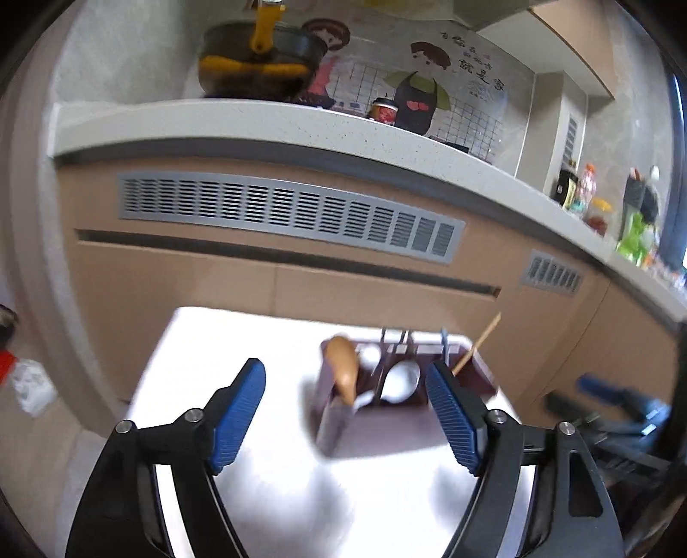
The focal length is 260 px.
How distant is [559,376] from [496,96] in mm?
1086

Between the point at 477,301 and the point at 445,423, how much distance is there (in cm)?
46.5

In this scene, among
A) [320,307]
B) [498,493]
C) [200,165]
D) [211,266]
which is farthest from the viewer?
[320,307]

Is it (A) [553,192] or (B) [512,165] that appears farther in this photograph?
(B) [512,165]

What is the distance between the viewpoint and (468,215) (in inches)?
15.74

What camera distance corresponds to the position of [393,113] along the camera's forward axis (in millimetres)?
705

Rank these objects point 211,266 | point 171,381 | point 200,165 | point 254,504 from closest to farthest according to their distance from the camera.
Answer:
point 254,504, point 171,381, point 200,165, point 211,266

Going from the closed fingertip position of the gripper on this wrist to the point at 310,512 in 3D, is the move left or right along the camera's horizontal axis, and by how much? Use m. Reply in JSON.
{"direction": "left", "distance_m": 0.033}

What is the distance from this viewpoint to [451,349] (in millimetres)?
297

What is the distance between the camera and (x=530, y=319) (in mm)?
550

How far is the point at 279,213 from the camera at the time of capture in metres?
0.364

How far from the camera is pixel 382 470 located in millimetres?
242

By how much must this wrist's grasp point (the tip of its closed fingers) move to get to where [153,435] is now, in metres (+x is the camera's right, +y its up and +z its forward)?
(-0.063, -0.013, -0.070)

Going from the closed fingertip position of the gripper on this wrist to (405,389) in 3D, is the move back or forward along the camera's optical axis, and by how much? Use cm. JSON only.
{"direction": "forward", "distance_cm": 12.3}

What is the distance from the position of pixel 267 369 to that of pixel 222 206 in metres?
0.243

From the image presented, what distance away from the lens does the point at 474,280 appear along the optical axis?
0.466 m

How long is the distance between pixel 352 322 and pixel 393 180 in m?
0.254

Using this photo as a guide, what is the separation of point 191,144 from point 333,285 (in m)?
0.321

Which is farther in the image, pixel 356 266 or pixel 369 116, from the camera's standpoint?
pixel 369 116

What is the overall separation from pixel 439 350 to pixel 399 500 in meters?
0.179

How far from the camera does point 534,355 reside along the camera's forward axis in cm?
63.6

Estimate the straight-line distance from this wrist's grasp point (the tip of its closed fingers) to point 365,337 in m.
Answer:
0.335

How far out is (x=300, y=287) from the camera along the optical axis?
43.0 cm

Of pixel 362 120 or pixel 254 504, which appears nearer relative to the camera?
pixel 254 504

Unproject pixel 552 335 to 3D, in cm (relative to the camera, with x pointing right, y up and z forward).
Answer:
(62.9, -13.8, 60.9)

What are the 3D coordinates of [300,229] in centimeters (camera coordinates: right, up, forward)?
(-6.5, 9.0, 38.1)

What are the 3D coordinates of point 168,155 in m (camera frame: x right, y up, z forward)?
(-0.261, 0.200, 0.290)
